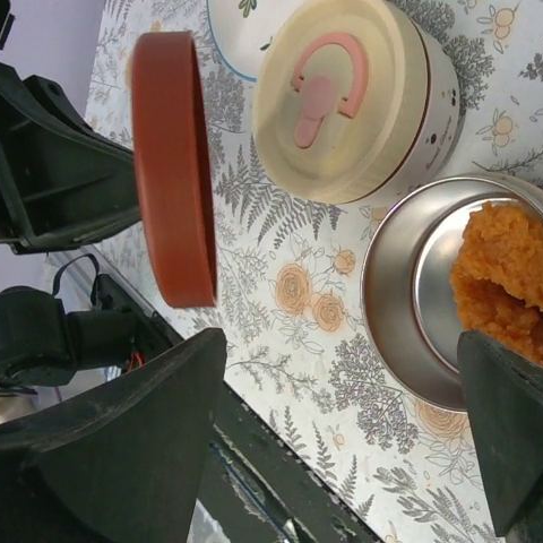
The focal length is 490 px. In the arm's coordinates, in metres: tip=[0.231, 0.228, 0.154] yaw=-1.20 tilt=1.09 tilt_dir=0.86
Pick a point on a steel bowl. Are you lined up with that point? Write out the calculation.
Steel bowl: pixel (414, 325)
Where the gripper would land if lowered vertically: (498, 319)
Error right in the picture ≈ -0.061 m
Error up in the picture ≈ -0.007 m
Picture right, in the arm's axes = (cos(yaw), sin(yaw)) = (cos(-1.20), sin(-1.20)) = (0.362, -0.932)
Picture up, in the arm's axes = (-sin(yaw), cos(yaw)) = (0.932, 0.362)
Move = error right × picture right + error up × picture up = -0.061 × (0.362, -0.932) + (-0.007) × (0.932, 0.362) = (-0.029, 0.054) m
Goal = tip + move = (0.231, 0.228) + (-0.029, 0.054) = (0.202, 0.282) m
Distance to move = √((-0.029)² + 0.054²) = 0.061 m
Lined up (within 0.02 m)? 0.061 ≥ 0.02, so no
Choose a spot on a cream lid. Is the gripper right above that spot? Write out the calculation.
Cream lid: pixel (344, 72)
Where the gripper would land if lowered vertically: (498, 319)
Error right in the picture ≈ -0.070 m
Error up in the picture ≈ 0.129 m
Picture right, in the arm's axes = (cos(yaw), sin(yaw)) = (cos(-1.20), sin(-1.20)) = (0.362, -0.932)
Picture up, in the arm's axes = (-sin(yaw), cos(yaw)) = (0.932, 0.362)
Move = error right × picture right + error up × picture up = -0.070 × (0.362, -0.932) + 0.129 × (0.932, 0.362) = (0.095, 0.112) m
Goal = tip + move = (0.231, 0.228) + (0.095, 0.112) = (0.326, 0.340) m
Distance to move = √(0.095² + 0.112²) = 0.147 m
Lined up (within 0.02 m)? 0.147 ≥ 0.02, so no
